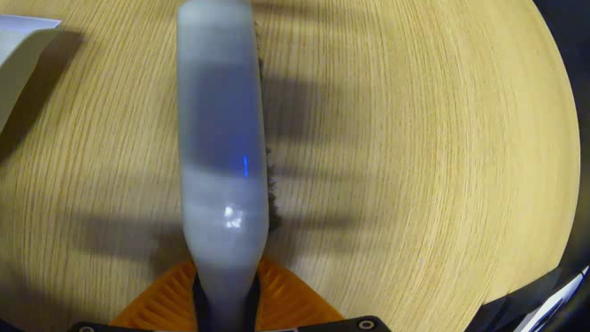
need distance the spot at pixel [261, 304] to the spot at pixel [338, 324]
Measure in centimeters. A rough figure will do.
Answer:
3 cm
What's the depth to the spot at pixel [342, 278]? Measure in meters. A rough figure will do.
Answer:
0.16 m
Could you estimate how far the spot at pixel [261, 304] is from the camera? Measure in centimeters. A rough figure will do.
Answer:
10 cm
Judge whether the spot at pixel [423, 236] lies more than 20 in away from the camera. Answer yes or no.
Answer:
no
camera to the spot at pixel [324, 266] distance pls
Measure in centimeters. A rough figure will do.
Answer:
16 cm
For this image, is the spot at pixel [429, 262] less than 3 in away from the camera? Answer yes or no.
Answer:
no
